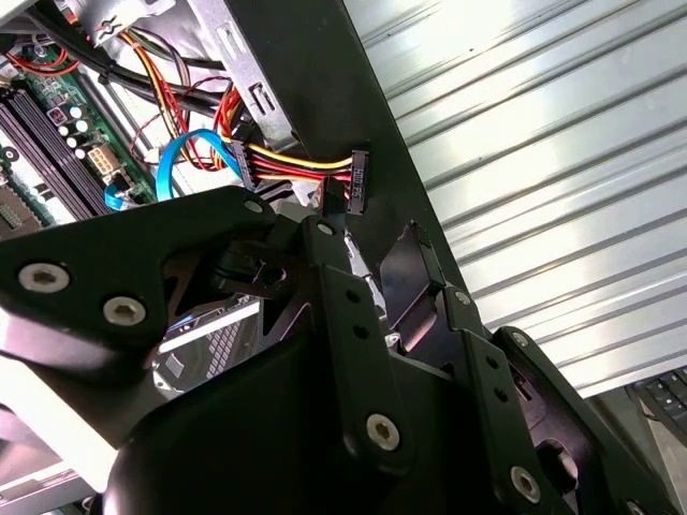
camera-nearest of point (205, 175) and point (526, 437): point (526, 437)
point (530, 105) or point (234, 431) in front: point (234, 431)
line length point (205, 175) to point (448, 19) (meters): 0.213
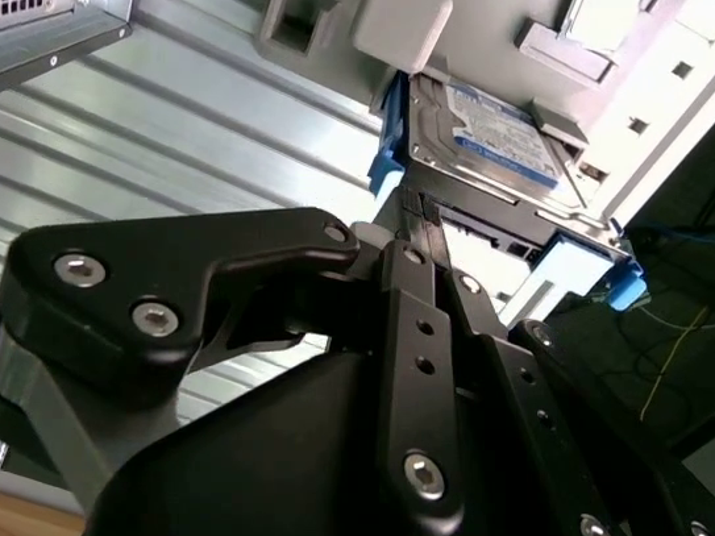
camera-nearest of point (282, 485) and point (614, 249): point (282, 485)
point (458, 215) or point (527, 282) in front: point (458, 215)
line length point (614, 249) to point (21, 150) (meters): 0.392
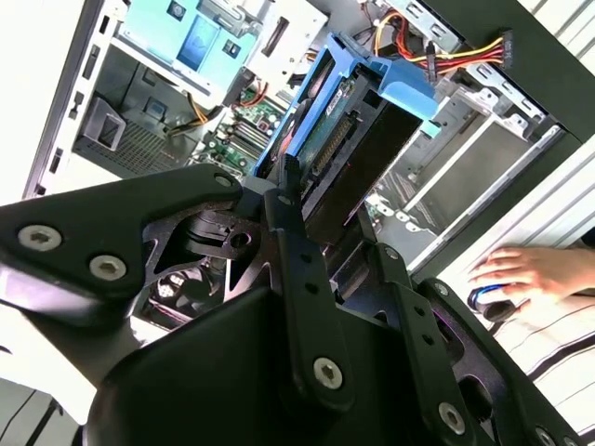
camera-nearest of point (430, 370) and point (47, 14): point (430, 370)
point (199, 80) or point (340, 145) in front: point (340, 145)
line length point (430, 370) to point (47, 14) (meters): 0.307
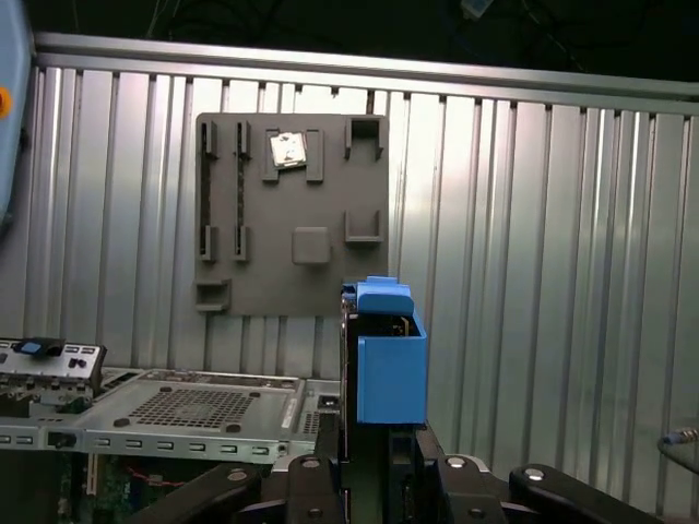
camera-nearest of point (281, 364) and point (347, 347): point (347, 347)
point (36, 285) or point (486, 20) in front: point (36, 285)
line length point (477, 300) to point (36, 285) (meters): 0.480
